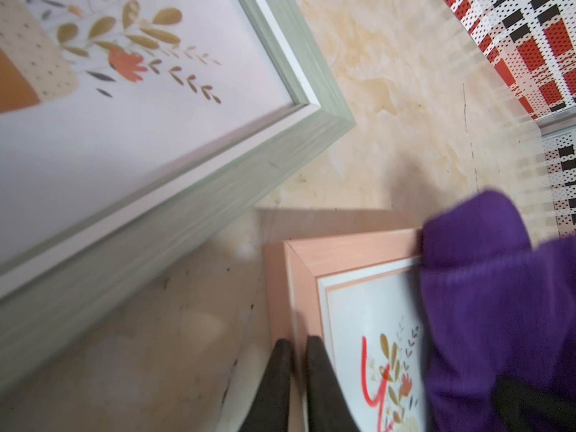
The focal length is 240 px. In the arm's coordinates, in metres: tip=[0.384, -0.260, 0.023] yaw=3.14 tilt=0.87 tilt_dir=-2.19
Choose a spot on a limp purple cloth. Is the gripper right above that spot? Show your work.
Limp purple cloth: pixel (526, 318)
Where the gripper would land: (278, 342)
Error right in the image: about 0.116 m
Error up in the image: about 0.004 m
Image right, in the arm's axes = (cos(yaw), sin(yaw)) = (cos(3.14), sin(3.14)) = (-1.000, 0.002)
Image up, in the arm's axes = (-sin(yaw), cos(yaw)) = (-0.002, -1.000)
Move = error right * image right + error up * image up = 0.116 * (-1.000, 0.002) + 0.004 * (-0.002, -1.000) = (-0.116, -0.004) m
Goal = tip + move = (0.384, -0.260) + (-0.116, -0.004) = (0.268, -0.264) m
Distance to move = sqrt((-0.116)^2 + (-0.004)^2) = 0.116 m
Lined up (within 0.02 m)? 0.116 >= 0.02, so no
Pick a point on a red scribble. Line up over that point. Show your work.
Red scribble: pixel (377, 401)
Where the gripper would land: (278, 342)
Error right in the image: about 0.058 m
Error up in the image: about -0.035 m
Image right, in the arm's axes = (cos(yaw), sin(yaw)) = (cos(3.14), sin(3.14)) = (-1.000, 0.002)
Image up, in the arm's axes = (-sin(yaw), cos(yaw)) = (-0.002, -1.000)
Move = error right * image right + error up * image up = 0.058 * (-1.000, 0.002) + (-0.035) * (-0.002, -1.000) = (-0.058, 0.035) m
Goal = tip + move = (0.384, -0.260) + (-0.058, 0.035) = (0.326, -0.225) m
Distance to move = sqrt((-0.058)^2 + 0.035^2) = 0.068 m
Lined up before moving (within 0.02 m)? 0.068 >= 0.02, so no
